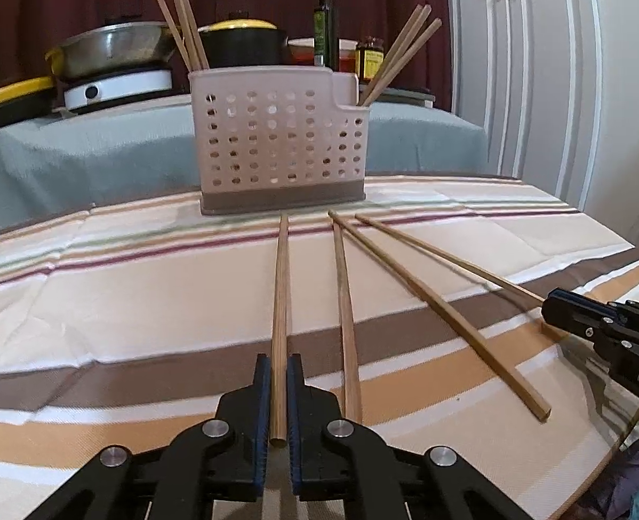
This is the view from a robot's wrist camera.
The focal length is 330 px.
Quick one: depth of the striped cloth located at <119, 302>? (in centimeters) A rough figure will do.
19cm.

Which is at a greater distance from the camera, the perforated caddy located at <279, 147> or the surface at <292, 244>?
The perforated caddy located at <279, 147>.

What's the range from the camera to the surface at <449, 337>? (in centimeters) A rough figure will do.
17cm.

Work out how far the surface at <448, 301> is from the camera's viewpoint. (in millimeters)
206mm.

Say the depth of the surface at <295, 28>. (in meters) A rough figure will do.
0.90m.

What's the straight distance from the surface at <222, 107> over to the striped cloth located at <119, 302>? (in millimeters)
197mm.

